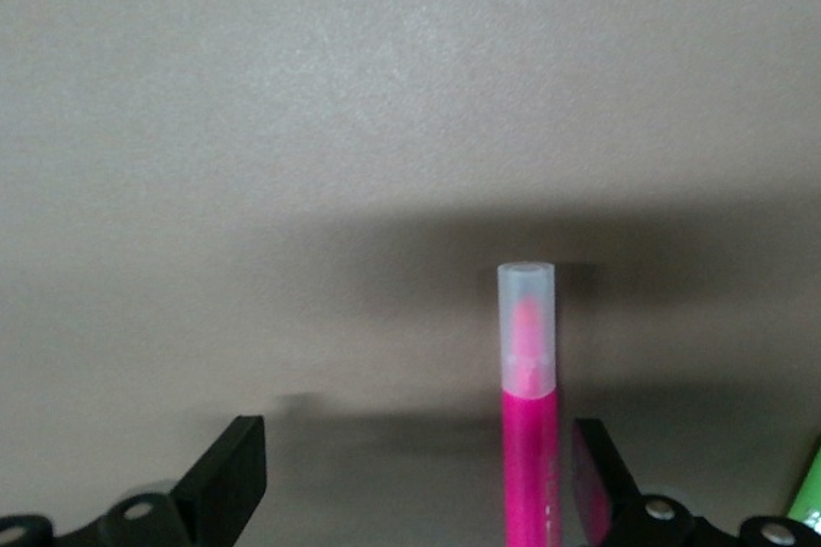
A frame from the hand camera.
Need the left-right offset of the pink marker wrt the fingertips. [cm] My estimate is 3.1 cm to the right.
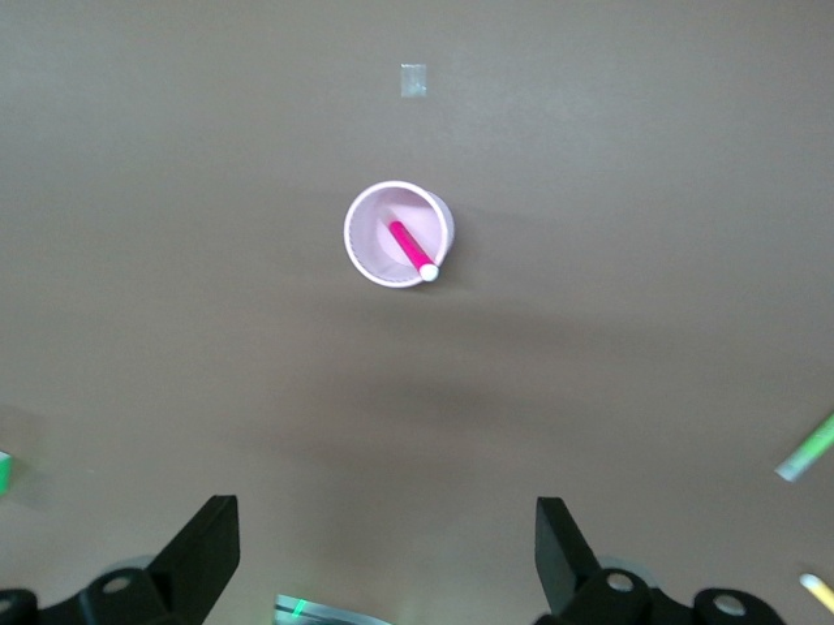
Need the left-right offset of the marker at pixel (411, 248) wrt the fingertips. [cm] My estimate is 0.1 cm to the right.
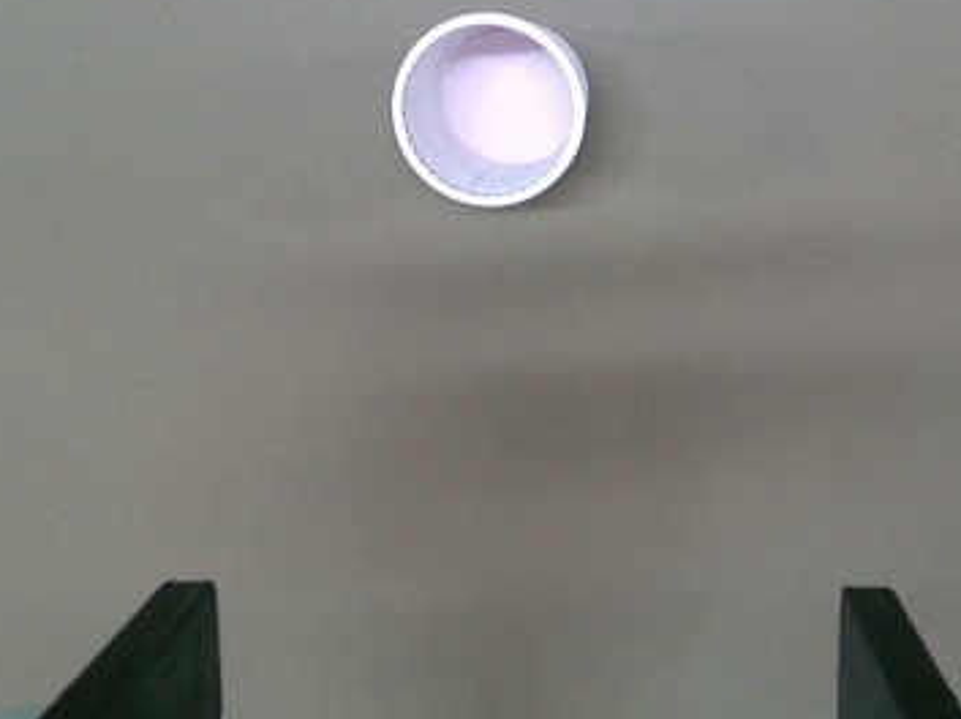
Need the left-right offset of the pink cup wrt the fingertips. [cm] My estimate is 5.0 cm to the left.
